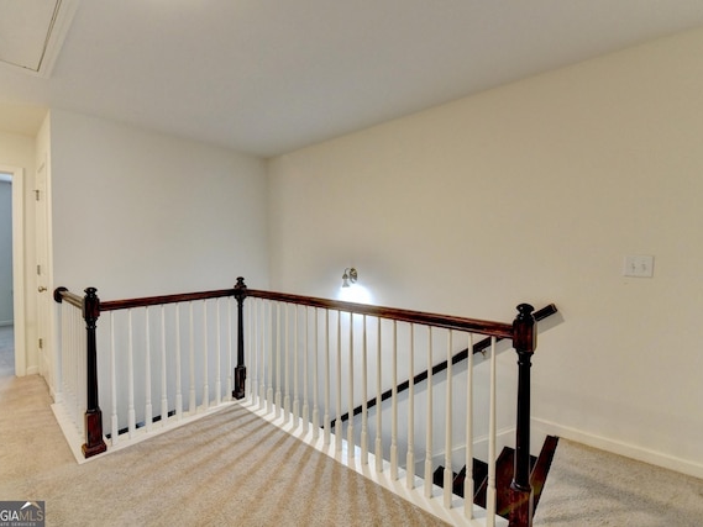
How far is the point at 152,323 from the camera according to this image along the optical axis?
3108 mm

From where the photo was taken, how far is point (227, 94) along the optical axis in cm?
240

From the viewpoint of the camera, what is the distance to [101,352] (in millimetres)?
2825

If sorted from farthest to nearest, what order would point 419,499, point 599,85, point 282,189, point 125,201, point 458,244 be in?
point 282,189 > point 125,201 > point 458,244 > point 599,85 > point 419,499

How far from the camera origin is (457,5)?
1537 mm

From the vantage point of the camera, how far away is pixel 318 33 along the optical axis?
175cm

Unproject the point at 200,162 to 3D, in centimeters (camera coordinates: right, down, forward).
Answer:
(-146, -99, 345)

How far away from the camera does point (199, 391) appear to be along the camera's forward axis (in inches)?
136

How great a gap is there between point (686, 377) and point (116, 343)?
381cm

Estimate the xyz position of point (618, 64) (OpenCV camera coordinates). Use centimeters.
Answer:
(146, -108, 186)

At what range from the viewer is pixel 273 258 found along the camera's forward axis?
159 inches

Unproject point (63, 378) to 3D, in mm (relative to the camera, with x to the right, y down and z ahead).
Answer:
(-2150, 859, 2690)

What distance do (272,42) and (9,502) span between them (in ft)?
8.30

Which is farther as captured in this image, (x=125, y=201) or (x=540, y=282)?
(x=125, y=201)

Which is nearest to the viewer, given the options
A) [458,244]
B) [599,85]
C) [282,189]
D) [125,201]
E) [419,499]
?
[419,499]

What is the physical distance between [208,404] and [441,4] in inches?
113

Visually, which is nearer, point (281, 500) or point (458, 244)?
point (281, 500)

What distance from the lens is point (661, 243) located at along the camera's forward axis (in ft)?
5.78

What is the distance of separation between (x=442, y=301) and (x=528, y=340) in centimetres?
133

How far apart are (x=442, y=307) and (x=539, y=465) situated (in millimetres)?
1113

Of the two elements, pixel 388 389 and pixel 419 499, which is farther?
pixel 388 389

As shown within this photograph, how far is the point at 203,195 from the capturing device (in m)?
3.48

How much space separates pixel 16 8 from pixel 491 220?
8.69 ft
